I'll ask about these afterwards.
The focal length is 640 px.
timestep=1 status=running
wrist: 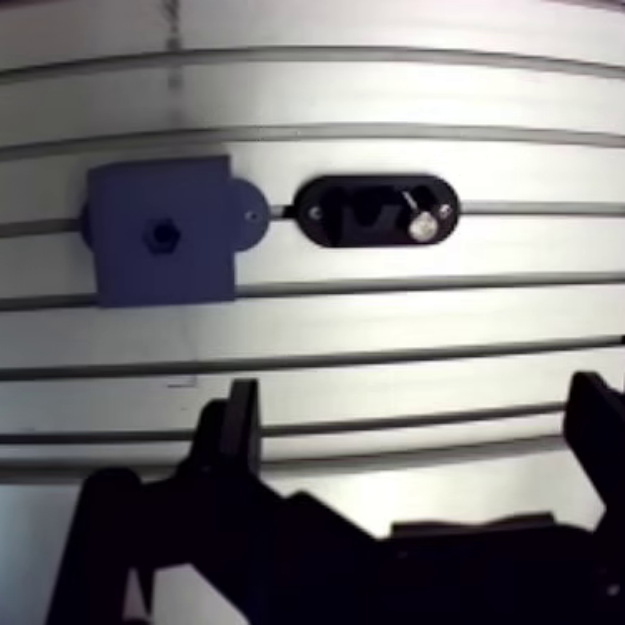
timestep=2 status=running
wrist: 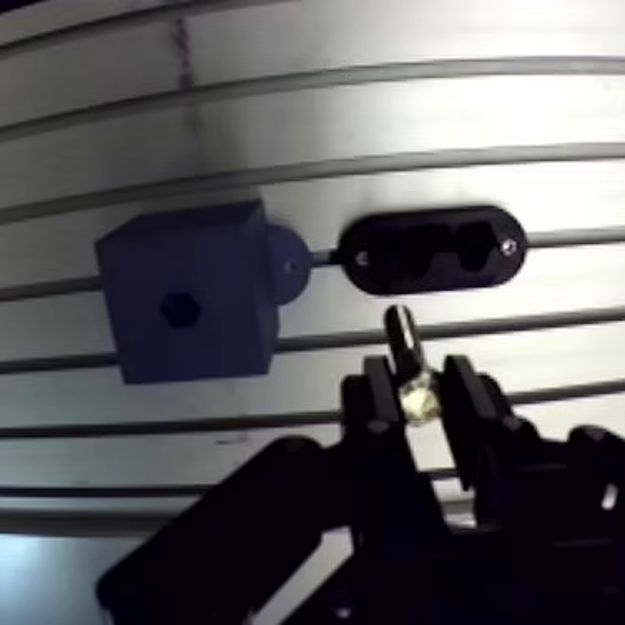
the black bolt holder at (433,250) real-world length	10.7 cm
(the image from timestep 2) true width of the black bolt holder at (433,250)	4.5 cm
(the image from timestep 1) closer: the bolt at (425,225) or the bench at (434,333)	The bolt
